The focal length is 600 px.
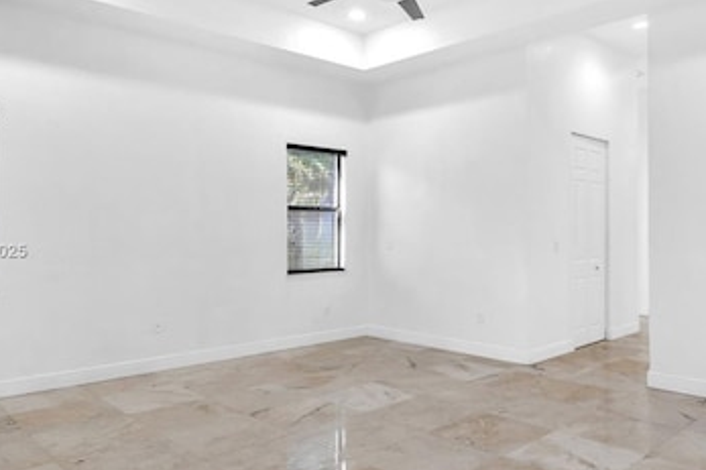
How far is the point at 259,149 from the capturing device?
22.0ft

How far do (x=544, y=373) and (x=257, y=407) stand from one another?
8.85 feet

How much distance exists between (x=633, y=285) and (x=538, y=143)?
9.38 ft

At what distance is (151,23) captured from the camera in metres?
5.62

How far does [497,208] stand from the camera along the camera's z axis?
6.23m

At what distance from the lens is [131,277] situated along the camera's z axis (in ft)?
19.1

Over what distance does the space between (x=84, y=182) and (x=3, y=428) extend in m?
2.16

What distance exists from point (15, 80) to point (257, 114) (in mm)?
2241

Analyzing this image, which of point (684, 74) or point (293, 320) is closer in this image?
point (684, 74)

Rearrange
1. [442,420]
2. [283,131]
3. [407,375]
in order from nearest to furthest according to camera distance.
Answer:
[442,420], [407,375], [283,131]

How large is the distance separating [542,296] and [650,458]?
2805mm

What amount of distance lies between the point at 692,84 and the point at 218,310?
4925mm

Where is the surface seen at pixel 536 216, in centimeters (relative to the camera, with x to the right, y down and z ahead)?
(191, -19, 604)

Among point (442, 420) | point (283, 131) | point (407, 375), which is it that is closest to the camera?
point (442, 420)

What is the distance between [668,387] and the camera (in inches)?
189

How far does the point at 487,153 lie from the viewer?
6.34m

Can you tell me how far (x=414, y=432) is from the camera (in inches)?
159

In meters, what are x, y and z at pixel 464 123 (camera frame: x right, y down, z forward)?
(1.26, -1.23, 6.56)

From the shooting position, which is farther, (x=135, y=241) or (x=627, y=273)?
(x=627, y=273)

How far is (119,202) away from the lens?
227 inches

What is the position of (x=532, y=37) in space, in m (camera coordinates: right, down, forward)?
(1.76, -1.91, 5.72)

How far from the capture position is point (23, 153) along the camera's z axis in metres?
5.28
